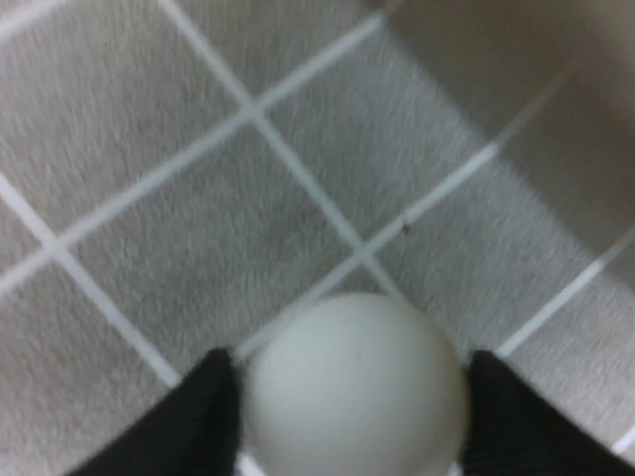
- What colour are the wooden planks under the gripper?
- They're grey tiles, not wooden planks.
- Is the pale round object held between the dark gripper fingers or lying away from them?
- It is between the two dark fingers.
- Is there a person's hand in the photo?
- No, there is no hand in view.
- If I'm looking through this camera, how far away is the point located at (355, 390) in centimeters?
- Around 9.4cm.
